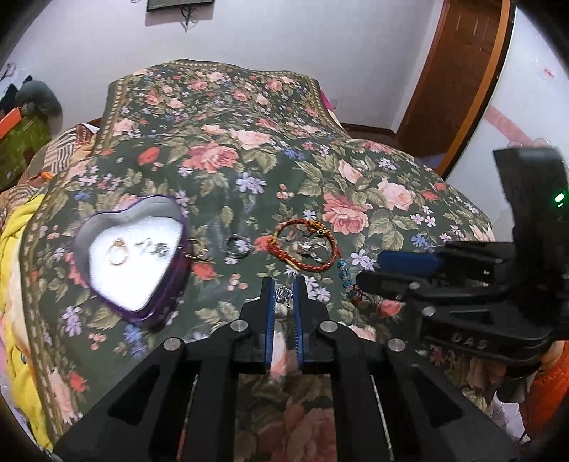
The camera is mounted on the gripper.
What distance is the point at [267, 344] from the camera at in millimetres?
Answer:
75 mm.
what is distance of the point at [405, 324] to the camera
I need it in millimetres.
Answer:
149 mm.
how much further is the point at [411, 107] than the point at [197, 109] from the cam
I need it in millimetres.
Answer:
1139 mm.
